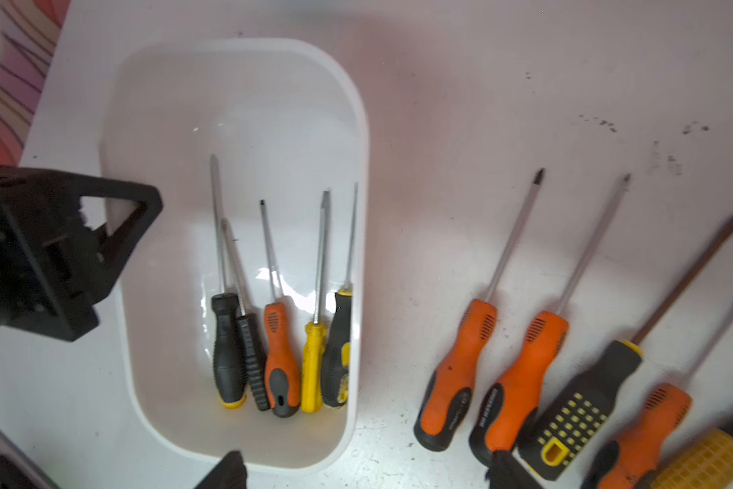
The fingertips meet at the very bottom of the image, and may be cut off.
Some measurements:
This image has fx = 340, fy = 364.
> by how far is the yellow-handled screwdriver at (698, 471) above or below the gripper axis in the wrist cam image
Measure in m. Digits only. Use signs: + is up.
-0.08
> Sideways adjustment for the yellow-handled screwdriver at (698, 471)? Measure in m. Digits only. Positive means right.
+0.17
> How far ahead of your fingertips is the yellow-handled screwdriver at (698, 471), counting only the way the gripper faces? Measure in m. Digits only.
0.06
